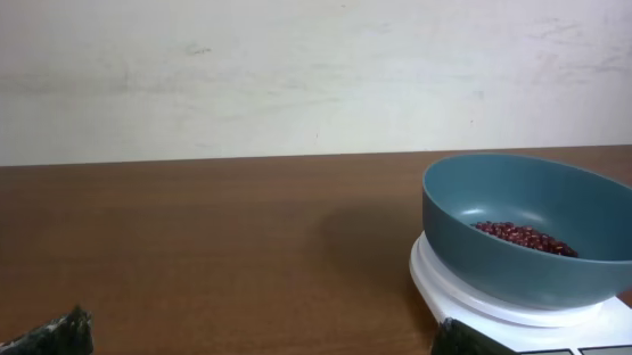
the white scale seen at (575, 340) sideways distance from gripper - Right: 0.226 meters
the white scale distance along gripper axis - 0.128 meters
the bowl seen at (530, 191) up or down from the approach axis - Down
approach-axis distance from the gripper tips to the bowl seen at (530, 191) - 0.256 meters
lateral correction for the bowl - Right
